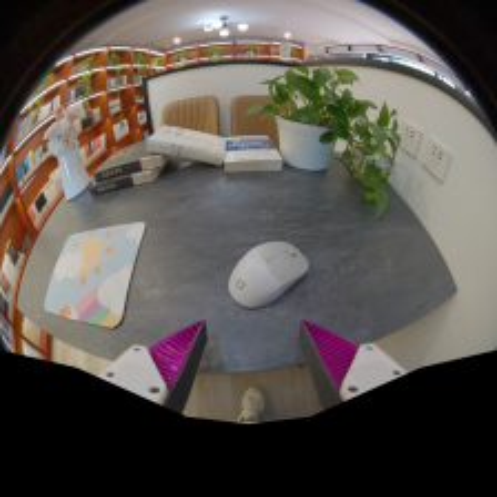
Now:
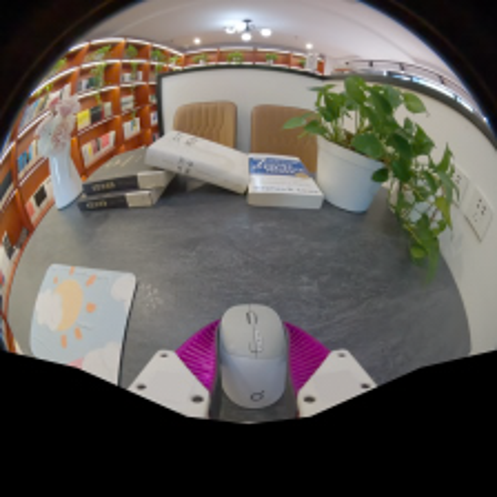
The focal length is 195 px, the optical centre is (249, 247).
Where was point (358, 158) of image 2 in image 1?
[305, 127]
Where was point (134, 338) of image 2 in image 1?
[143, 258]
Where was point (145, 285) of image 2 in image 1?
[150, 228]
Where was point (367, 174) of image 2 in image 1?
[315, 138]
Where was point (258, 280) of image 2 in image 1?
[230, 214]
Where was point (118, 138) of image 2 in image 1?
[109, 140]
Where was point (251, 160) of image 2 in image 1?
[228, 142]
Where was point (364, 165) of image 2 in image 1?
[311, 131]
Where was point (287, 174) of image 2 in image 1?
[255, 148]
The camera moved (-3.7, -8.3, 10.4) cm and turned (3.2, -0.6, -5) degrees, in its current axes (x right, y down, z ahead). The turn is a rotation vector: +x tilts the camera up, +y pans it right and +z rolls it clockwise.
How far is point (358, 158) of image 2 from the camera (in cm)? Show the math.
Same point in image 1: (305, 127)
Lens distortion: too large to triangulate
Estimated depth ≈ 26.4 cm
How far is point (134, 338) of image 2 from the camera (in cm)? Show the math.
Same point in image 1: (143, 258)
Lens distortion: too large to triangulate
Estimated depth ≈ 17.2 cm
